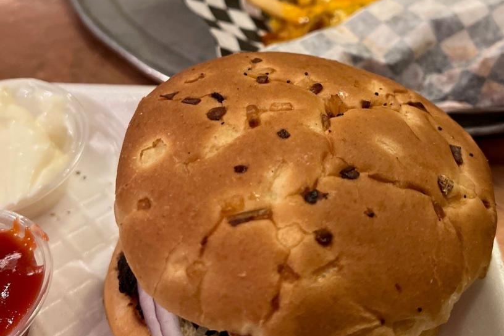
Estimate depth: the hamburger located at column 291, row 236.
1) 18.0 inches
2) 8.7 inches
2) 8.7 inches
